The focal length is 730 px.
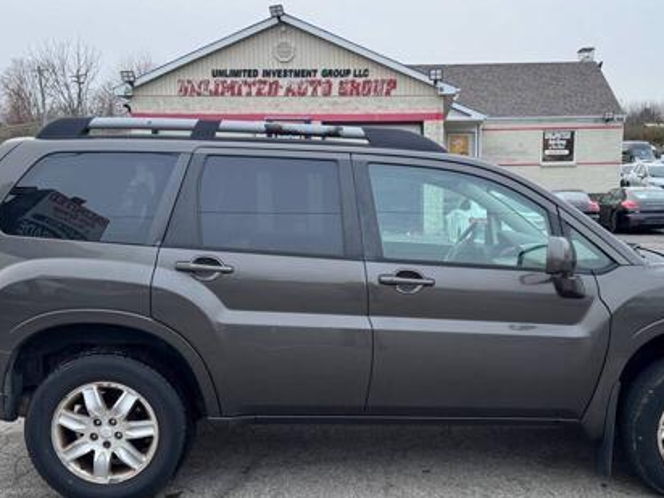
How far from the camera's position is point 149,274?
3719 millimetres

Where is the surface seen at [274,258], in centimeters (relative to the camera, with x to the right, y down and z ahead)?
(-29, 5, 373)

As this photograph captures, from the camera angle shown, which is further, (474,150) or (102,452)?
(474,150)

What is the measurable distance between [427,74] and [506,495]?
59.2 ft

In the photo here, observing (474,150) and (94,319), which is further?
(474,150)

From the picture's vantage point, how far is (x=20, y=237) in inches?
152

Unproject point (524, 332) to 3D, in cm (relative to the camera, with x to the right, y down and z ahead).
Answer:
(98, 42, 364)

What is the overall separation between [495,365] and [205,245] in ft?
5.22

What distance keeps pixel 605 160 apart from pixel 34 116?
190 feet

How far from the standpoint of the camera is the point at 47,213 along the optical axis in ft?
12.8

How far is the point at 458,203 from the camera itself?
3.83 metres

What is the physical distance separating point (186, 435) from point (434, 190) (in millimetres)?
1826

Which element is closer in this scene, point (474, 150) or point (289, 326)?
point (289, 326)

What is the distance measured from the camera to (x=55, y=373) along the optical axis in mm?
3815

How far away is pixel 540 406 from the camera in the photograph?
370 centimetres

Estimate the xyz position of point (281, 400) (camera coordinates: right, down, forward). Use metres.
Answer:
(-0.26, 0.78, 3.77)

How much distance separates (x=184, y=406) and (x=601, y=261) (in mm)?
2309

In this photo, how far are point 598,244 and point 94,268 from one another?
2.59 meters

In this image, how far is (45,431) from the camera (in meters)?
3.78

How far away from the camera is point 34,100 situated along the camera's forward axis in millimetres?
71050

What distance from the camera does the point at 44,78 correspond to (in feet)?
227
